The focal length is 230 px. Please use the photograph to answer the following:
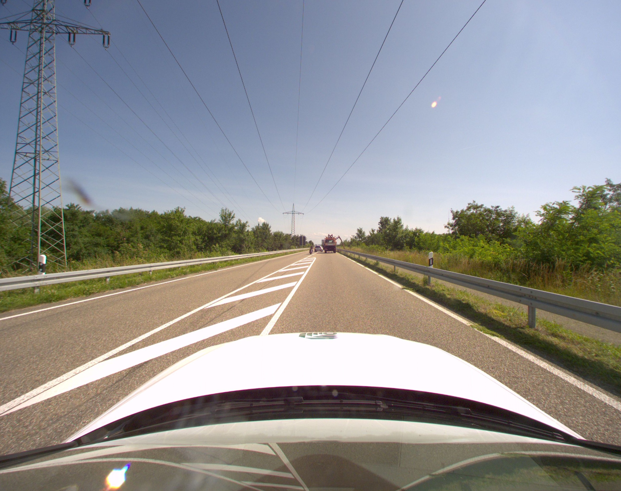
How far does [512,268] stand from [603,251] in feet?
7.99

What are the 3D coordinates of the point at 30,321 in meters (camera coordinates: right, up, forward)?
(-5.94, -1.59, 4.84)

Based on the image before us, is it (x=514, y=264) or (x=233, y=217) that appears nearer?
(x=514, y=264)

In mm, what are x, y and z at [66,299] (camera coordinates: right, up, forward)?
(-7228, -1572, 6754)

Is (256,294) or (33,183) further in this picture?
(33,183)

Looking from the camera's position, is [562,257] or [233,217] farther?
[233,217]

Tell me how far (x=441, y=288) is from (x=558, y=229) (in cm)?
714

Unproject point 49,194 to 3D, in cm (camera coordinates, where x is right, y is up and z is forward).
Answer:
(-2932, 536, 2564)

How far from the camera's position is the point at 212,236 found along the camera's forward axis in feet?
90.2

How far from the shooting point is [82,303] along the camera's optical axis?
20.8 ft

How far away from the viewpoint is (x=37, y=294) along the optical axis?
630 cm

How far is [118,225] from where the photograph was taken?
61.2 meters

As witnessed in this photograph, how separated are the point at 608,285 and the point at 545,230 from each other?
463cm

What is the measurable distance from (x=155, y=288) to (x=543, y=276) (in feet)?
44.5

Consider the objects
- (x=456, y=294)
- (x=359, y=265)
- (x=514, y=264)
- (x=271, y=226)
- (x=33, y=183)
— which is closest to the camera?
(x=456, y=294)

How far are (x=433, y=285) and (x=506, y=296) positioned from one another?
346cm

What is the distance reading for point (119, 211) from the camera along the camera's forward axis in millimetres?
62761

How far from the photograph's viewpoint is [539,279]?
7.60 m

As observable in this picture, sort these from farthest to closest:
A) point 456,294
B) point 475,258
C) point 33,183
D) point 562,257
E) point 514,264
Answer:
point 33,183 → point 475,258 → point 514,264 → point 562,257 → point 456,294

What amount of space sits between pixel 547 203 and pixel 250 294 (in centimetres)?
1223

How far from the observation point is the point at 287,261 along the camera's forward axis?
876 inches

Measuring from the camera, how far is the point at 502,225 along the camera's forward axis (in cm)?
2188

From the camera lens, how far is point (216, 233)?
27360mm
